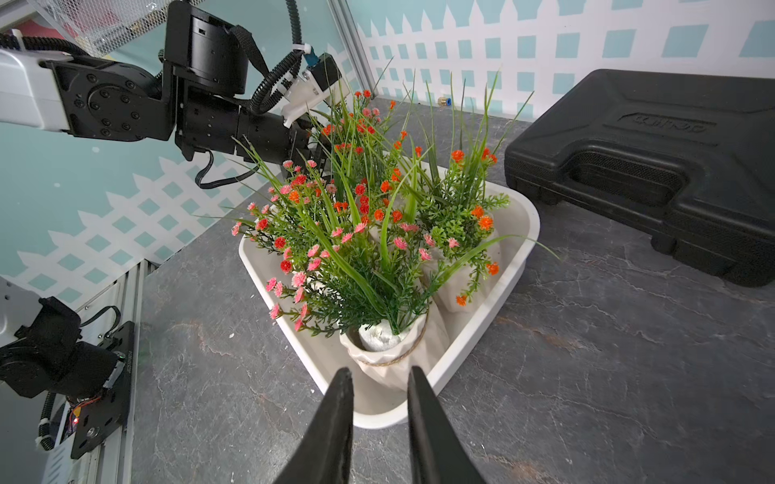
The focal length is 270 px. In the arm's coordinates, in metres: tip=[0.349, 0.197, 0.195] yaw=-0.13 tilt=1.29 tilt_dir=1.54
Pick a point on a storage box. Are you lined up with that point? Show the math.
Storage box: pixel (515, 268)
Going straight down, the gripper lands at: (460, 472)
Error right in the picture ≈ 0.079 m
Error up in the picture ≈ 0.111 m
Picture right, in the arm's axes = (cos(yaw), sin(yaw)) = (cos(-0.13), sin(-0.13)) = (0.992, -0.130)
Picture up, in the arm's axes = (-sin(yaw), cos(yaw)) = (0.130, 0.992)
Move = error right · picture right + error up · picture up = 0.079 · (0.992, -0.130) + 0.111 · (0.130, 0.992) = (0.093, 0.100) m
Target = tip + move = (0.349, 0.197) + (0.093, 0.100) = (0.442, 0.297) m
Distance to move = √(0.093² + 0.100²) = 0.137 m
Lined up (within 0.02 m)? 0.137 ≥ 0.02, so no
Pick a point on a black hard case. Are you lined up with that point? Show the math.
Black hard case: pixel (654, 167)
Going straight down, the gripper lands at: (460, 472)
Error right in the picture ≈ 0.225 m
Error up in the picture ≈ 0.188 m
Picture right, in the arm's axes = (cos(yaw), sin(yaw)) = (cos(-0.13), sin(-0.13)) = (0.992, -0.130)
Picture up, in the arm's axes = (-sin(yaw), cos(yaw)) = (0.130, 0.992)
Move = error right · picture right + error up · picture up = 0.225 · (0.992, -0.130) + 0.188 · (0.130, 0.992) = (0.248, 0.157) m
Target = tip + move = (0.349, 0.197) + (0.248, 0.157) = (0.597, 0.354) m
Distance to move = √(0.248² + 0.157²) = 0.294 m
Lined up (within 0.02 m)? 0.294 ≥ 0.02, so no
